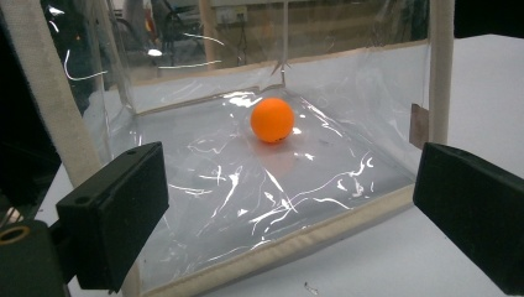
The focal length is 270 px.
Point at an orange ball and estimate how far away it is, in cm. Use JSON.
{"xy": [272, 120], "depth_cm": 24.1}
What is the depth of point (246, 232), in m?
0.172
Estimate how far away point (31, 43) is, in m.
0.090
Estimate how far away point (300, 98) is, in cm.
34.4
